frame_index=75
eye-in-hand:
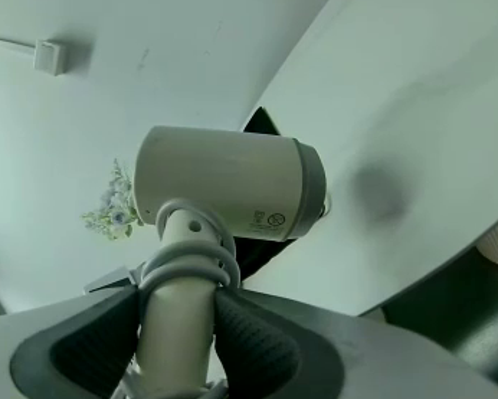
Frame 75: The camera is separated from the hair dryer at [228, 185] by 5 inches.
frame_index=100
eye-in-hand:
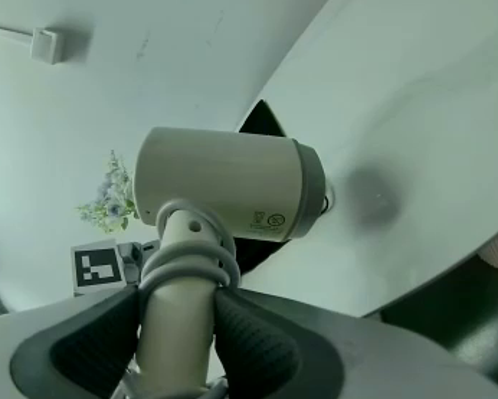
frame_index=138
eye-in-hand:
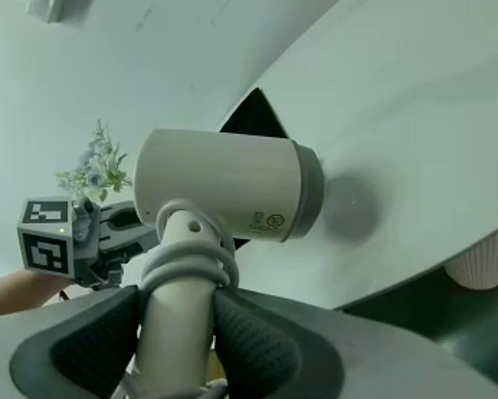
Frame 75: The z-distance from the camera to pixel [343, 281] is 8 inches.
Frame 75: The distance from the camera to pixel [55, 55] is 14 inches.
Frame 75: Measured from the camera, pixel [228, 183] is 5 inches away.
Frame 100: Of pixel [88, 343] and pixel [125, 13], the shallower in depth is pixel [88, 343].
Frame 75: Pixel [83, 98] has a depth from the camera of 19 inches.
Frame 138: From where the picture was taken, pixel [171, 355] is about 3 inches away.
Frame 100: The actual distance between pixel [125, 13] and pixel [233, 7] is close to 11 inches.
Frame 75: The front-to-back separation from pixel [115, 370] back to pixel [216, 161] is 2 inches.
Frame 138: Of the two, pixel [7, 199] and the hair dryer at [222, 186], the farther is pixel [7, 199].
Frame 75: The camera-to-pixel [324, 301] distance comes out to 8 inches.
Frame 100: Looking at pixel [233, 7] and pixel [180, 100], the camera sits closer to pixel [233, 7].
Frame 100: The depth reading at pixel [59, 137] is 21 inches.
